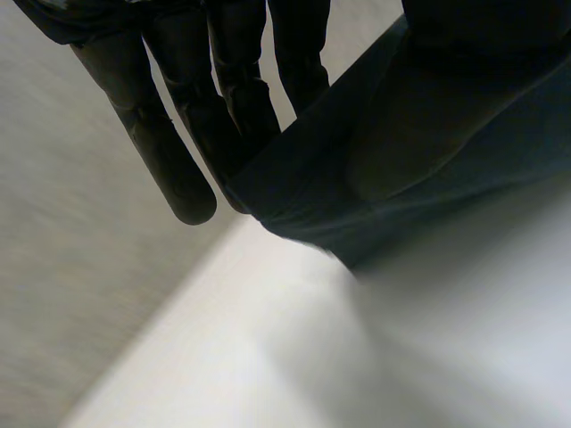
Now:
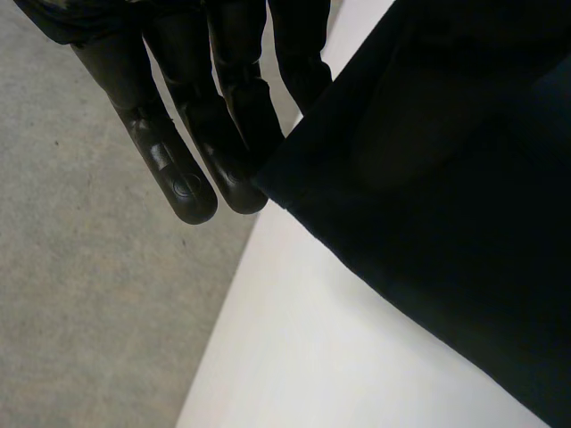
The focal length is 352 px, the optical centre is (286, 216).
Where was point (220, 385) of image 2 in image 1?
[128, 394]
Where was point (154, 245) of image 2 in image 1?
[112, 237]
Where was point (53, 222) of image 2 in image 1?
[20, 182]
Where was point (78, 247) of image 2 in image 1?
[36, 214]
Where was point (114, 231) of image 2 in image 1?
[78, 210]
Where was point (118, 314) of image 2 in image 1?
[48, 292]
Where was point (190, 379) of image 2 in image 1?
[95, 381]
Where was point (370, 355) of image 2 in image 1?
[291, 397]
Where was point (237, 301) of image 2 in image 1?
[173, 316]
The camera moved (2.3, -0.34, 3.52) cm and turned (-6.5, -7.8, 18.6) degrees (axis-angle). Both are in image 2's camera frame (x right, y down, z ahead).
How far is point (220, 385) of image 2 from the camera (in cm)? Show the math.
Match in image 1: (128, 394)
Lens distortion: small
With the camera's turn undone = (128, 394) rotated by (6.5, 7.8, -18.6) degrees = (240, 371)
Parallax in x = 240 - 220 = 20 px
Pixels from centre = 240 - 286 = -46 px
Depth = (focal length * move right - pixels from centre * move ahead) / parallax = (352 * 2.3 - (-46) * 3.52) / 20 = (809.6 - (-161.92)) / 20 = 971.52 / 20 = 48.6 cm
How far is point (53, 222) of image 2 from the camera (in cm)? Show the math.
Match in image 1: (20, 182)
Lens distortion: small
With the camera's turn undone = (20, 182) rotated by (6.5, 7.8, -18.6) degrees = (84, 219)
Parallax in x = 84 - 53 = 31 px
Pixels from centre = 84 - 286 = -202 px
Depth = (focal length * move right - pixels from centre * move ahead) / parallax = (352 * 2.3 - (-202) * 3.52) / 31 = (809.6 - (-711.04)) / 31 = 1520.64 / 31 = 49.1 cm
